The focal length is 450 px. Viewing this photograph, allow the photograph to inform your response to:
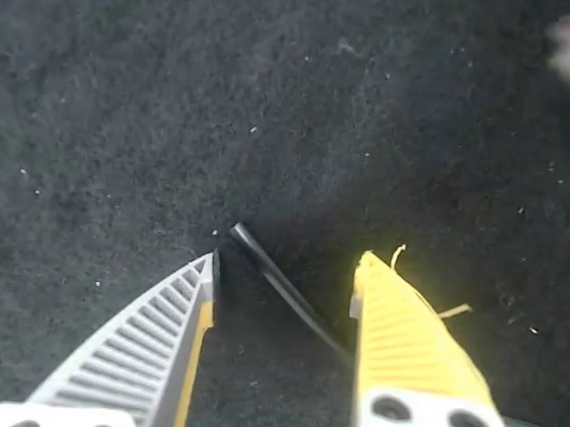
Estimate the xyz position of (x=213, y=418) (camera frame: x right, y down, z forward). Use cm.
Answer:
(-2.1, 5.9, 13.1)

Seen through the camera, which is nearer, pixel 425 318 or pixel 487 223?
pixel 425 318

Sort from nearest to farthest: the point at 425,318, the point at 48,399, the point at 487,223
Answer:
the point at 48,399
the point at 425,318
the point at 487,223

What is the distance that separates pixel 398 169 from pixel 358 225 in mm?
17

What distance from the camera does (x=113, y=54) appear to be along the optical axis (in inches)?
3.98

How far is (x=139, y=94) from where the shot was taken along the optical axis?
0.104 metres

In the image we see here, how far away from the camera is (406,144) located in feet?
0.364

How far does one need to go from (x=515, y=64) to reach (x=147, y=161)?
90mm

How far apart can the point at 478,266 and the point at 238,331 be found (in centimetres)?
6.6

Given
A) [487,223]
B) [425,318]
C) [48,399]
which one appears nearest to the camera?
[48,399]

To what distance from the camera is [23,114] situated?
104 millimetres

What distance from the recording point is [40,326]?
0.120 meters

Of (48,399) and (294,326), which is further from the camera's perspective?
(294,326)

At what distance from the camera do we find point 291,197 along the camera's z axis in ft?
0.371

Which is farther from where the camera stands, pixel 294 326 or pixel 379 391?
pixel 294 326

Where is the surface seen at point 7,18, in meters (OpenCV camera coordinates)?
(-0.062, -0.044, 0.097)

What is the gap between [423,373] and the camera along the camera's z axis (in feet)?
0.277

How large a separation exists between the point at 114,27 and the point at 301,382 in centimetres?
10.4

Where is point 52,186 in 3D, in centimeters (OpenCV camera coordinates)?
(-5.8, -0.7, 10.9)

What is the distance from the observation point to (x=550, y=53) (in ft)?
0.349

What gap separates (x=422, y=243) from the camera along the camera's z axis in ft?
0.389
